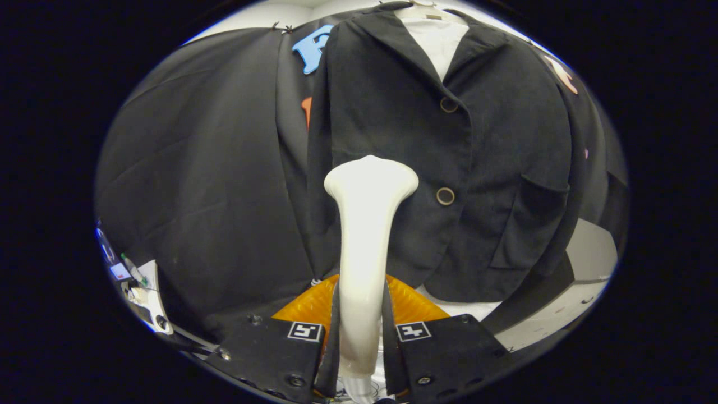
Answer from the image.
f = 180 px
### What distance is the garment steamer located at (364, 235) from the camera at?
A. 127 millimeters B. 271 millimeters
A. 127 millimeters

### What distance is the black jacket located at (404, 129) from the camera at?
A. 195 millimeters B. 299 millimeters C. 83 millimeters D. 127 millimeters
A. 195 millimeters

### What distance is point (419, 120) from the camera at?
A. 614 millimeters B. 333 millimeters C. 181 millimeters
C. 181 millimeters

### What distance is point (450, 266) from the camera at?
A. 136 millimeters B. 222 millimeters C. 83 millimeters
B. 222 millimeters

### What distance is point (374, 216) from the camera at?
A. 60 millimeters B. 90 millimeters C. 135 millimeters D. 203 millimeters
C. 135 millimeters

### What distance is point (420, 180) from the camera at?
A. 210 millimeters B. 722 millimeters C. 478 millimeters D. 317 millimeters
A. 210 millimeters

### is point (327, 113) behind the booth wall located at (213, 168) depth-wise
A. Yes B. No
B. No

